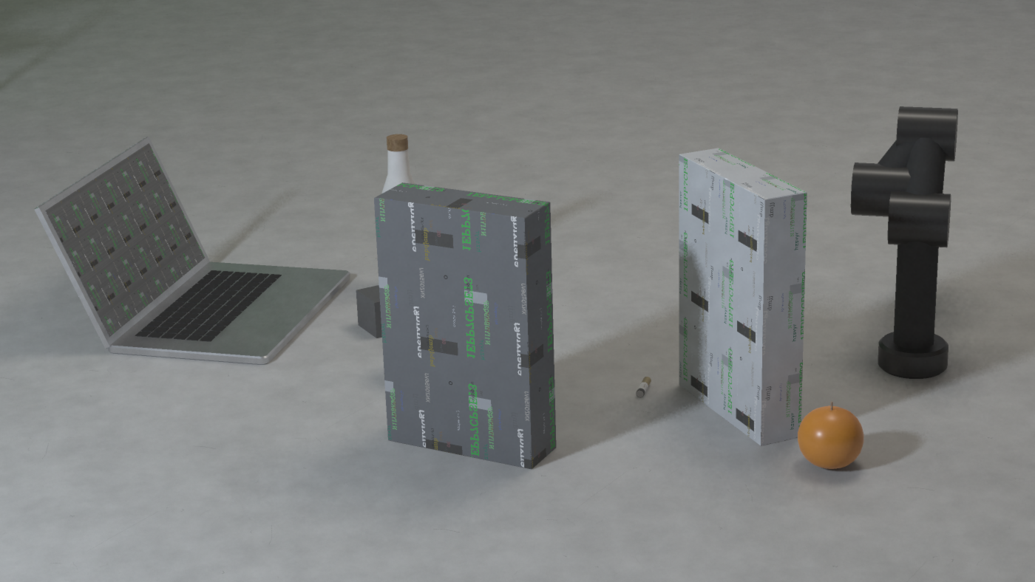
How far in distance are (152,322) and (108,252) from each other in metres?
0.113

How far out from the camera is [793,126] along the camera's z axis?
11.524 feet

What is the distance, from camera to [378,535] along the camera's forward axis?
2.061 metres

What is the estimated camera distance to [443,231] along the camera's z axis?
214.8 centimetres

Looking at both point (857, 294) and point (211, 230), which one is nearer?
point (857, 294)

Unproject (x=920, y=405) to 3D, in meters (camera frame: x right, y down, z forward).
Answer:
(0.493, 0.141, 2.335)

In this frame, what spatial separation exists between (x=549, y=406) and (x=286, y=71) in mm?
1972

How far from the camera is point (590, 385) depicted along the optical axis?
2.422 m

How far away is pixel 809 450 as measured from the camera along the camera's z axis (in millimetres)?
2157

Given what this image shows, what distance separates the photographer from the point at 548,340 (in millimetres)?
2192

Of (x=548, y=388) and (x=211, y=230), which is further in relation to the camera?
(x=211, y=230)

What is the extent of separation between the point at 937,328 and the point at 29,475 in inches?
47.16

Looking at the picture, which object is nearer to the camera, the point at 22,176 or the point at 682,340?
the point at 682,340

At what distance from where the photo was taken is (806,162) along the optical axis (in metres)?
3.298

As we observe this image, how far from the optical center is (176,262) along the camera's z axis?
2785mm

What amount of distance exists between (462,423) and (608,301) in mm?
530

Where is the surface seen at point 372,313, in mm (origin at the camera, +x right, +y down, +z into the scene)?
(-197, 31, 2589)
